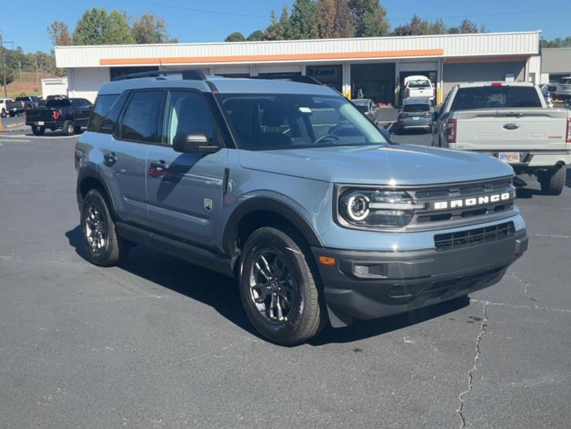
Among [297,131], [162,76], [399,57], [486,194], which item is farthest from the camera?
[399,57]

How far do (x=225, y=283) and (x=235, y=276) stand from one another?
4.40 feet

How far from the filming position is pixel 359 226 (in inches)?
173

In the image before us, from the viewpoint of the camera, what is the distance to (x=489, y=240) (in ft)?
15.6

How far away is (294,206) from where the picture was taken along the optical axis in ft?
15.2

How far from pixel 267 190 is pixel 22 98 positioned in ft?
220

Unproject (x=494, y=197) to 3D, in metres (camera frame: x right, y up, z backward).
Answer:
(1.55, 0.12, -4.86)

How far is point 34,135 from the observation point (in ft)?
109

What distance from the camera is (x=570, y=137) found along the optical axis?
35.0 feet

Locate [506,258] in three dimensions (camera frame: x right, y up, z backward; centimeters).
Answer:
(164, -32, -487)

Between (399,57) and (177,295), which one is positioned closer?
(177,295)

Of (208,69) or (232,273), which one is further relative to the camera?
(208,69)

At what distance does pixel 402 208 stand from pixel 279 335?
1.34 metres

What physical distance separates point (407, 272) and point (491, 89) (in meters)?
9.68

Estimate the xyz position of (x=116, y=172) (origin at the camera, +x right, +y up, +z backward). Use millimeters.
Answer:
(-1744, 430, -6808)

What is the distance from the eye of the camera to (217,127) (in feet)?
18.1

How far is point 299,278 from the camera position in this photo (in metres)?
4.67

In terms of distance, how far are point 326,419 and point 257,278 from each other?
155 cm

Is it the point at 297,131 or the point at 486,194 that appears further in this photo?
the point at 297,131

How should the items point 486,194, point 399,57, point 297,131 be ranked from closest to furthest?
point 486,194 → point 297,131 → point 399,57

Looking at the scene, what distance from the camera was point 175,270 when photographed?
7.26 meters

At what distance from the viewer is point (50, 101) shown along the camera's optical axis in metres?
32.3

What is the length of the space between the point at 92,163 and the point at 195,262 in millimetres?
2198
